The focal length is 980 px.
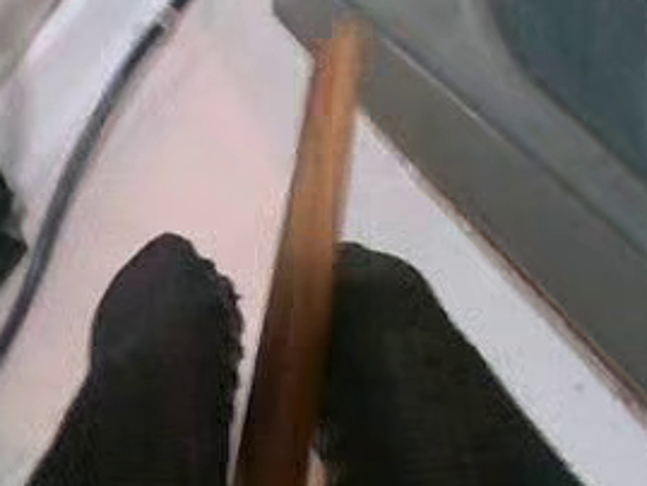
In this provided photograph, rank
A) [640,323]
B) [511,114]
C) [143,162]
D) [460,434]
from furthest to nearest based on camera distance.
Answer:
[143,162]
[511,114]
[640,323]
[460,434]

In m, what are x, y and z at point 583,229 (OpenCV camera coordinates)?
(0.055, -0.003, 0.218)

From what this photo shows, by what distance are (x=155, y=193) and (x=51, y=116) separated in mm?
92

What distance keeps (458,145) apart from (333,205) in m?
0.16

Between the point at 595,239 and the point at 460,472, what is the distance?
156mm

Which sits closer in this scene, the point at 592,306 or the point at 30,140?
the point at 592,306

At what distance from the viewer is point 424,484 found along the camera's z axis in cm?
6.7

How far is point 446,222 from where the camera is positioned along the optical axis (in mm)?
246

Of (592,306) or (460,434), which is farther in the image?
(592,306)

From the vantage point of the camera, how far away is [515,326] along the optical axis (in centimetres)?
21.8

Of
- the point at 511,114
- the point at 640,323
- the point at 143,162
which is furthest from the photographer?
the point at 143,162

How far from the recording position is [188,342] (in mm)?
78

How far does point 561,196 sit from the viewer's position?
22.7 centimetres

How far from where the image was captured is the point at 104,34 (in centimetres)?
39.7

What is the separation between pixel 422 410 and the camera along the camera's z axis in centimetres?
7.2

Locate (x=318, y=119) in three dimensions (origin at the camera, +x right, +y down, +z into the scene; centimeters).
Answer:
(-0.1, -1.4, 11.4)

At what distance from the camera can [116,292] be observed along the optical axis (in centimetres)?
9.2

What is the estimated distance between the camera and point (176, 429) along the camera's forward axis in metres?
0.07

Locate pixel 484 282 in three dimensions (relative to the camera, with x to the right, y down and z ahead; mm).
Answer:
(36, 9, 229)

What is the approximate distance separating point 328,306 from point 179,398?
0.03 meters

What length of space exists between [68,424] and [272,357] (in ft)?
0.08

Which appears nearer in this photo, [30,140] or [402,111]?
[402,111]

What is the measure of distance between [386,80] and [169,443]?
0.755 feet
